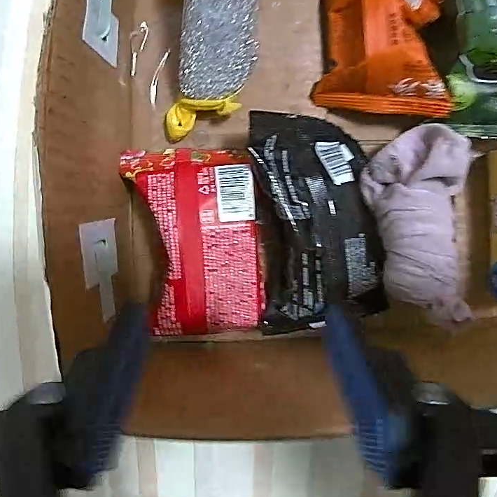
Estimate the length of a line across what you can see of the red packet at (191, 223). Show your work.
Real span ≈ 10.0 cm
Endpoints: (183, 148), (204, 334)
Span in the image = √((204 − 183)² + (334 − 148)²) = 187 px
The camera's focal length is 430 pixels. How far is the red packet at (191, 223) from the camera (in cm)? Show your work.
Distance from the camera = focal length × real span / span in the image = 430 × 10.0 / 187 = 23.0 cm
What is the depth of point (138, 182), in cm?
22.2
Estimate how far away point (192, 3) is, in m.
0.209
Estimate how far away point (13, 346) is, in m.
0.261
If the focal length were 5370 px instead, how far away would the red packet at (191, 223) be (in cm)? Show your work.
Distance from the camera = focal length × real span / span in the image = 5370 × 10.0 / 187 = 287.2 cm
